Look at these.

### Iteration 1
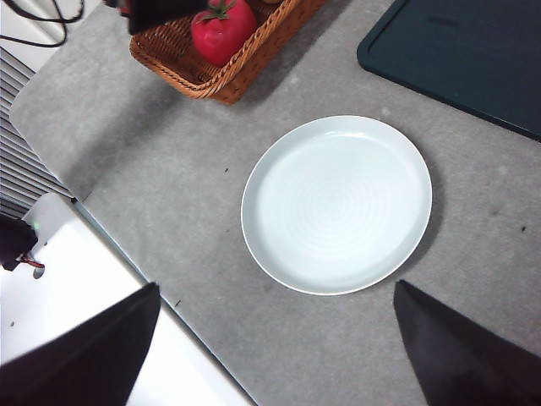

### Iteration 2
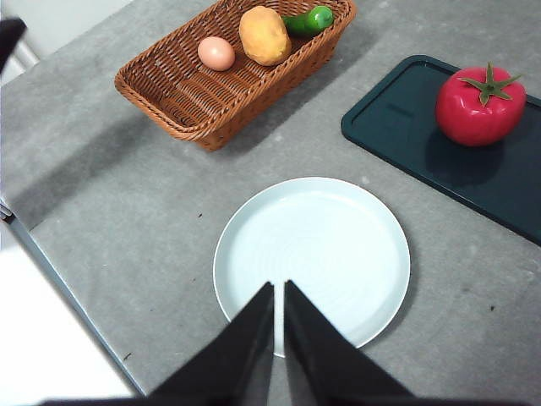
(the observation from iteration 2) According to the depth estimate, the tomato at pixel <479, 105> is 14.3 inches from the camera.
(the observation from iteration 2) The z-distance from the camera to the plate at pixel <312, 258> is 14.8 inches.
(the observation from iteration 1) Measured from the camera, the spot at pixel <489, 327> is 11.6 inches away.
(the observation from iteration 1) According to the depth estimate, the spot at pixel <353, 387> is 12.3 inches from the camera.
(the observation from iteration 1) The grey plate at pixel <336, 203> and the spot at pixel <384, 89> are 5.4 inches apart.
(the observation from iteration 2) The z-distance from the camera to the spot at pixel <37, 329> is 15.6 inches.
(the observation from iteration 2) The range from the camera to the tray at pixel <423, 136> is 16.9 inches.
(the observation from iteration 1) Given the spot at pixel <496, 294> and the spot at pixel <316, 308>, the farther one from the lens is the spot at pixel <316, 308>.
